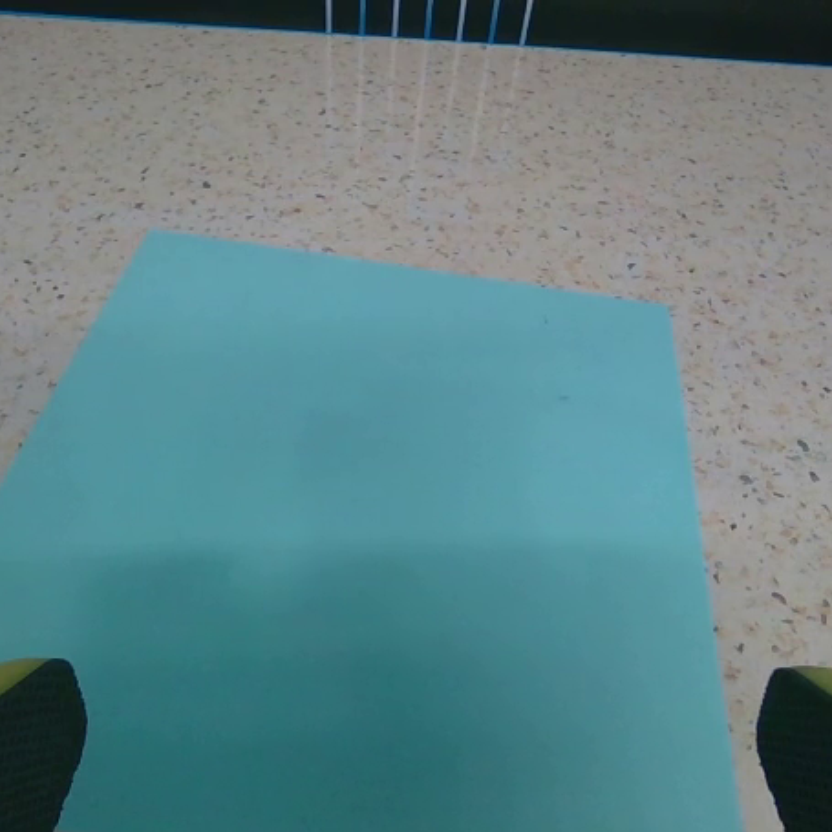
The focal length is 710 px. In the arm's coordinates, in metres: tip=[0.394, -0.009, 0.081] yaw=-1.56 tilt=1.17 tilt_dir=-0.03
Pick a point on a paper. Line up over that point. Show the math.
Paper: at (346, 525)
Going straight down, the gripper lands at: (386, 818)
Offset right in the picture ≈ -0.013 m
Offset up in the picture ≈ 0.071 m
Picture right, in the arm's axes = (cos(yaw), sin(yaw)) = (cos(-1.56), sin(-1.56)) = (0.011, -1.000)
Picture up, in the arm's axes = (-sin(yaw), cos(yaw)) = (1.000, 0.011)
Move = offset right × picture right + offset up × picture up = -0.013 × (0.011, -1.000) + 0.071 × (1.000, 0.011) = (0.071, 0.014) m
Target = tip + move = (0.394, -0.009) + (0.071, 0.014) = (0.465, 0.005) m
Length of the move = √(0.071² + 0.014²) = 0.072 m
Lined up already (within 0.02 m)? 0.072 ≥ 0.02, so no
